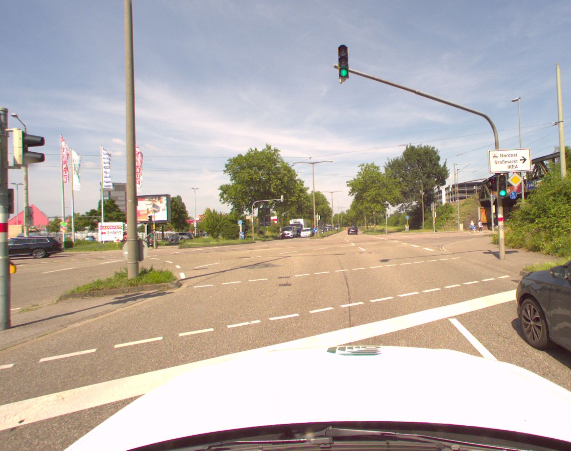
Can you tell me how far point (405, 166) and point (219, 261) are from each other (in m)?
55.4

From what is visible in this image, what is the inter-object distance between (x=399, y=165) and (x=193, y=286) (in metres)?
60.8

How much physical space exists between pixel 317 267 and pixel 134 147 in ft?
21.0

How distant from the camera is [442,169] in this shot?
6033 cm

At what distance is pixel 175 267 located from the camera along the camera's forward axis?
14061 mm

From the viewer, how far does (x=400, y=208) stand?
204 ft

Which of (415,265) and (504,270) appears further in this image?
(415,265)

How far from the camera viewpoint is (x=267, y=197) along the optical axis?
53031mm

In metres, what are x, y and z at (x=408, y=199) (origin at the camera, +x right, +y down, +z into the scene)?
(24.84, -5.13, 62.38)

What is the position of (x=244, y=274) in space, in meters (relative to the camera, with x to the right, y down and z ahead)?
(-1.19, 1.52, 10.78)

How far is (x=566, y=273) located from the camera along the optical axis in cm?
278

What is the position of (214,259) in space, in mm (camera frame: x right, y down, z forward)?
(-3216, 1610, 16620)

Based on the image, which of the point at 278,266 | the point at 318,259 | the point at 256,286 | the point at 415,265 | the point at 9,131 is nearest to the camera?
the point at 9,131

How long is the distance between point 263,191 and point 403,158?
32197mm

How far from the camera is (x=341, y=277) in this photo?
9.18 meters

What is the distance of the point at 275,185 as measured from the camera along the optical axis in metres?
48.4

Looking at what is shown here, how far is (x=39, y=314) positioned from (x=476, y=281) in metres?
9.21

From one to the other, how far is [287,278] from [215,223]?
151ft

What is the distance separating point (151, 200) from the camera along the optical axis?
121 feet

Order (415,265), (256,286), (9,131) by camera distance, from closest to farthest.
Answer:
(9,131) → (256,286) → (415,265)

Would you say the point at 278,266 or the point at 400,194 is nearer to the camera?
the point at 278,266

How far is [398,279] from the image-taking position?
27.3 feet

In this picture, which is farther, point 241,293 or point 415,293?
point 241,293
